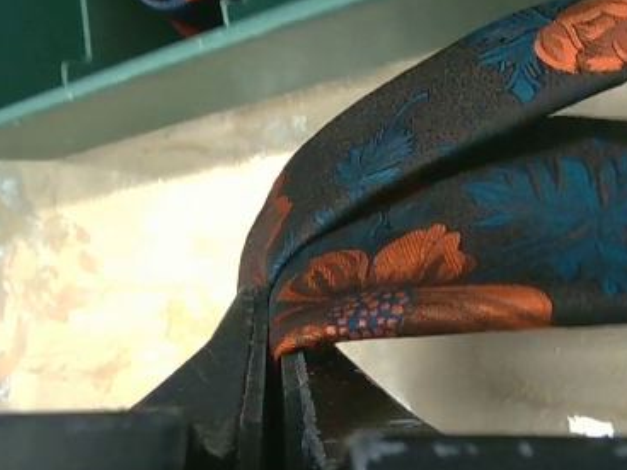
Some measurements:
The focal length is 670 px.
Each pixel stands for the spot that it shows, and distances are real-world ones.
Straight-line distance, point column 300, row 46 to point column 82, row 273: 173 millimetres.
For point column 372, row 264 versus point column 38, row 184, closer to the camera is point column 372, row 264.
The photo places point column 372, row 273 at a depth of 114 millimetres.
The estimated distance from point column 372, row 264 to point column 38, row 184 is 244 millimetres.
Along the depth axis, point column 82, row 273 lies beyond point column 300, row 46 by 124 millimetres.
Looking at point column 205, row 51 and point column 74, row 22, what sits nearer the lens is point column 205, row 51.
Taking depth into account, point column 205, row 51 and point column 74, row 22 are 133 millimetres apart.
